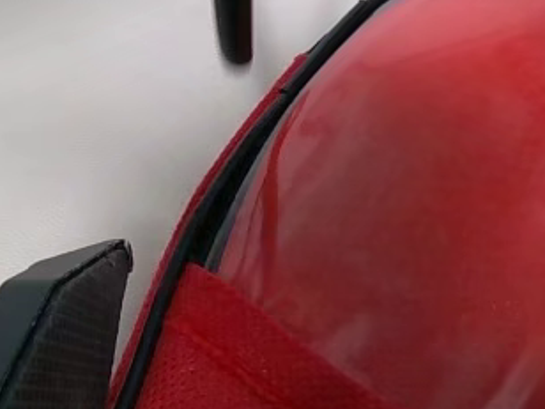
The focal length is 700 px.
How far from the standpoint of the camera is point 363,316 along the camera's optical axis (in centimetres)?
10.1

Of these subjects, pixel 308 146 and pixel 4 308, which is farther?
pixel 308 146

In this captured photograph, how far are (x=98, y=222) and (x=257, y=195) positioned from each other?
0.059 meters

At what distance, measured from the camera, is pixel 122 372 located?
0.328ft

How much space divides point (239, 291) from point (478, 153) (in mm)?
45

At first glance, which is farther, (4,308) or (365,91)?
(365,91)

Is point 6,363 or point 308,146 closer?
point 6,363

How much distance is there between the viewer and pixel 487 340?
9.8cm

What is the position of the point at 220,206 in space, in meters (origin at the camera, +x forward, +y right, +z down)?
(0.110, -0.008, 0.000)

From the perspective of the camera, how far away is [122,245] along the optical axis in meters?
0.102

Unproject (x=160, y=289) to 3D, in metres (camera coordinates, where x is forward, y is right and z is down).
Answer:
(0.102, -0.016, 0.012)

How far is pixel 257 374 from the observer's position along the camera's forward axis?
0.095m

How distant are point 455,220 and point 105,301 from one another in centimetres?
5.4

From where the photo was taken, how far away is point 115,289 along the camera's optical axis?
0.095 m

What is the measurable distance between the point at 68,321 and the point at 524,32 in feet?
0.306

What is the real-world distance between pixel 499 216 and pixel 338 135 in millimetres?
29

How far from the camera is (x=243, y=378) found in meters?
0.095

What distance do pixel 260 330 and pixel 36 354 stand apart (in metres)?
0.035

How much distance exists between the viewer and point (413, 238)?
0.107 metres

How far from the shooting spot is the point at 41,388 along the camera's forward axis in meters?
0.071

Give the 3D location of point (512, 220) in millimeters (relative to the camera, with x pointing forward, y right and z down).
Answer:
(107, 37, 2)
